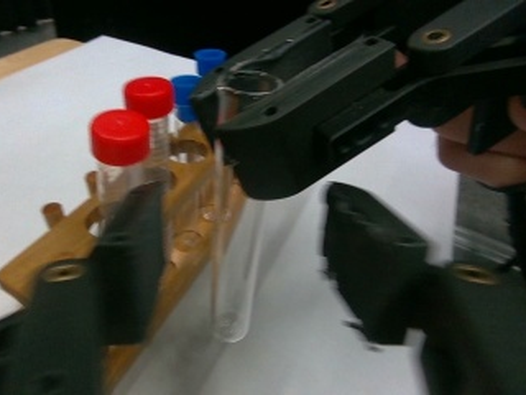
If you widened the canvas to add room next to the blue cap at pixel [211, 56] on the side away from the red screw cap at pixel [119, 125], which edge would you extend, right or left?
right
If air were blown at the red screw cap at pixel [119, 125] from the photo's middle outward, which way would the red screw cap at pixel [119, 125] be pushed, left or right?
left
